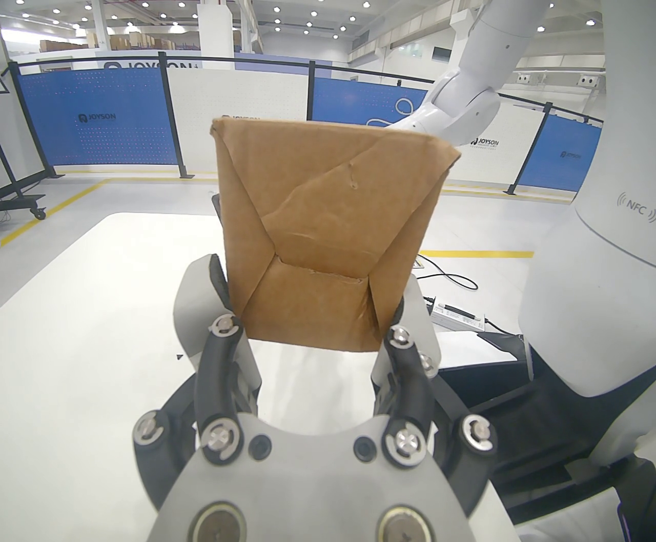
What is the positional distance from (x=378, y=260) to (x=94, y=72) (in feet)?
11.686

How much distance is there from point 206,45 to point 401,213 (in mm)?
4935

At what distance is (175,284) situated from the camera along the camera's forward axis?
0.399 metres

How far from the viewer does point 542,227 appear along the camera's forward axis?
2.345 meters

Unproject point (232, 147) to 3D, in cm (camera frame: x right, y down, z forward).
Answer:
(-2.8, -4.4, 8.3)

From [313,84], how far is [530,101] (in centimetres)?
269.1

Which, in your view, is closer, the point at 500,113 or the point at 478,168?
the point at 500,113

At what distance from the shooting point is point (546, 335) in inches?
12.22

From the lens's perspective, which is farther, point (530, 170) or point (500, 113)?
point (530, 170)

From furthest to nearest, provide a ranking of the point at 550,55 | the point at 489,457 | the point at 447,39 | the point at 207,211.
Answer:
the point at 447,39, the point at 550,55, the point at 207,211, the point at 489,457

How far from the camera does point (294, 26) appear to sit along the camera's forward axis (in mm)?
4925

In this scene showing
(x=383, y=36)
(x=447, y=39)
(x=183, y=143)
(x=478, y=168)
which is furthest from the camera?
(x=383, y=36)

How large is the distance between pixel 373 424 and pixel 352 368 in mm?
258

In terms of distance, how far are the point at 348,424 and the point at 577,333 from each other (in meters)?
0.282

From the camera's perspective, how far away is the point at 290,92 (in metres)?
2.415

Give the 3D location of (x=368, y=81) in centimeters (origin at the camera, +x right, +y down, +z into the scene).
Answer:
(59.0, -208.0, 255.1)

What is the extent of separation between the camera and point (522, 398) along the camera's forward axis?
0.550 metres

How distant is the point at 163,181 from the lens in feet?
8.754

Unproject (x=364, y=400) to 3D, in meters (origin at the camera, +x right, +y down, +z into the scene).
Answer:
(0.059, 0.142, 0.277)

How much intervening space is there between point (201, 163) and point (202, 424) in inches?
129.00

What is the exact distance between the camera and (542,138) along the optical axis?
2894 mm

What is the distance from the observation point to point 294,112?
253.5cm

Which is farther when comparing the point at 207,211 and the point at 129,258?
the point at 207,211
